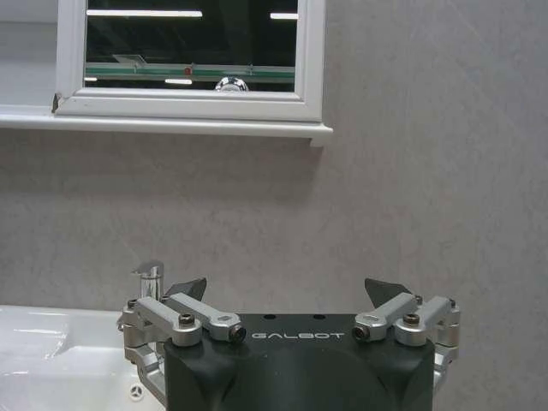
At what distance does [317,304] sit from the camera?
689mm

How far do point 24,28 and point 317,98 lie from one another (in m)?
0.654

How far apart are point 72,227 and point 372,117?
26.54 inches

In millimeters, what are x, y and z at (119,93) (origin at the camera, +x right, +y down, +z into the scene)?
(-267, -204, 590)

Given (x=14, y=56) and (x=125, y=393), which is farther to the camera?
(x=14, y=56)

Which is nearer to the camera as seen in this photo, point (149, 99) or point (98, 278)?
point (149, 99)

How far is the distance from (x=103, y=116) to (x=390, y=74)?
0.563m

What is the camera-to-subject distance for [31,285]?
0.716 m

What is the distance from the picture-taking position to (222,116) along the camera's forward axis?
0.583 metres

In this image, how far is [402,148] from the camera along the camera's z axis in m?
0.677

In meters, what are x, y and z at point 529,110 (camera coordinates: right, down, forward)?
(0.525, -0.196, 0.663)

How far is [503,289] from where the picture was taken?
0.670m

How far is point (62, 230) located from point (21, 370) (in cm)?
27.0

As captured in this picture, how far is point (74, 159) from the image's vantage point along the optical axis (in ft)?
2.324

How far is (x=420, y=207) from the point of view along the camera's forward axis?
26.65 inches

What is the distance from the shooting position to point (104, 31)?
2.016 ft

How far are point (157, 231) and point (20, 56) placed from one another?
48.3 centimetres

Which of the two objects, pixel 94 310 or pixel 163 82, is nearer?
pixel 163 82

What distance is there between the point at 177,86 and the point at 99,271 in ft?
1.376

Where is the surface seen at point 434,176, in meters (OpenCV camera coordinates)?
(0.337, -0.064, 0.675)

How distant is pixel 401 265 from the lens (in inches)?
26.82
